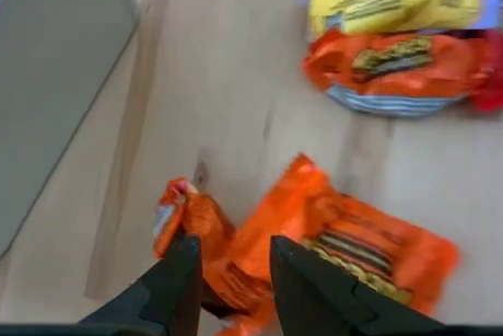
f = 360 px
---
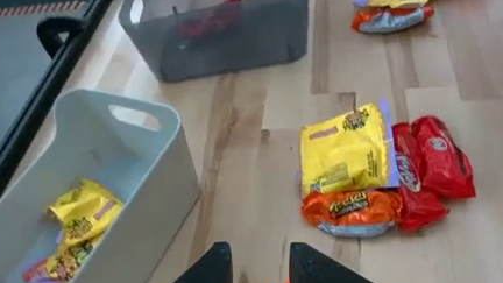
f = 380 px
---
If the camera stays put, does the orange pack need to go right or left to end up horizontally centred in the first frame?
Left
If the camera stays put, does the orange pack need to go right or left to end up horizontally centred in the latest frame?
Left
